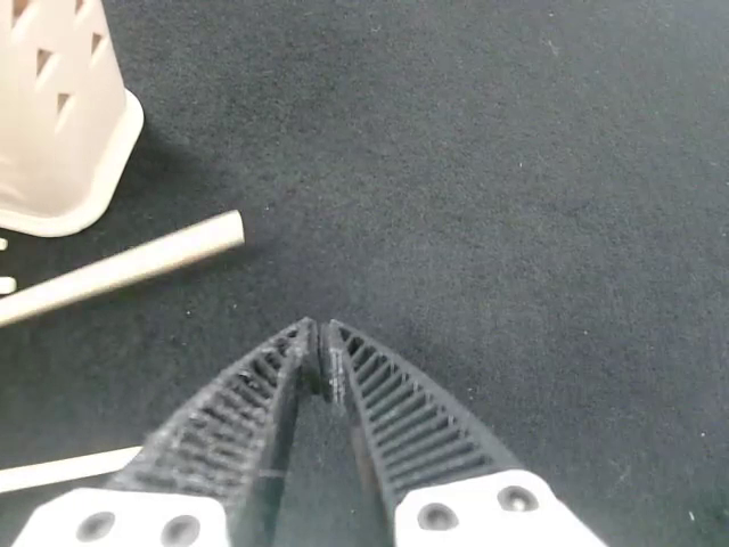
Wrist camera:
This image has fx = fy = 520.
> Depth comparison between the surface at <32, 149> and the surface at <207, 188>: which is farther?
the surface at <207, 188>
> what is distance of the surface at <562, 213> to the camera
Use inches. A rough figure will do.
9in
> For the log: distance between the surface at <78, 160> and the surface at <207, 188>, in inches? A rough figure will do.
2in
